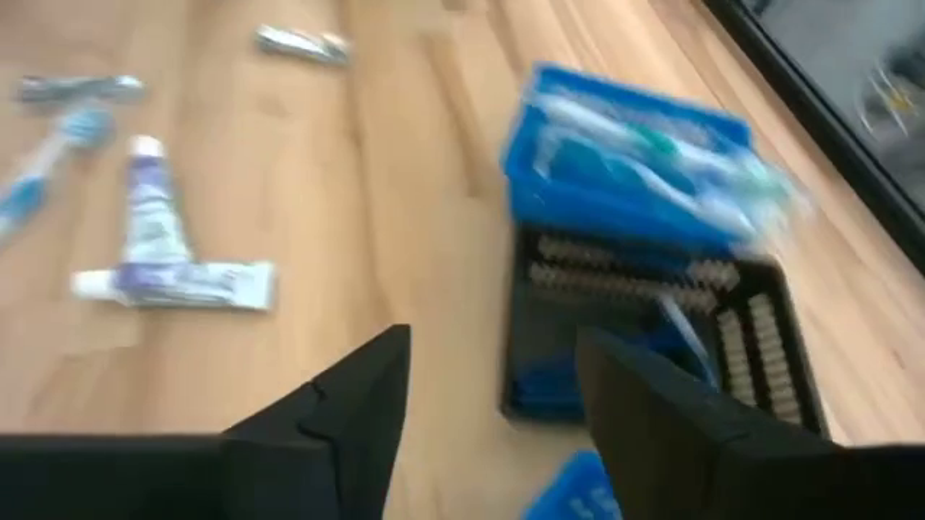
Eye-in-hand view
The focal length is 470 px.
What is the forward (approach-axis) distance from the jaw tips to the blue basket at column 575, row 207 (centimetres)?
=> 18.3 cm
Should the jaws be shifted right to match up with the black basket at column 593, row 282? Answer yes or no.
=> yes
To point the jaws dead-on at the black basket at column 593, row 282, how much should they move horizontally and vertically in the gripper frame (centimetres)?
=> right by 7.3 cm, down by 5.8 cm
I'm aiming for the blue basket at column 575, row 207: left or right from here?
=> right
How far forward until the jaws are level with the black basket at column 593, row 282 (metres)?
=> 0.172 m
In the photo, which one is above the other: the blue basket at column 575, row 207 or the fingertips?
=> the blue basket at column 575, row 207
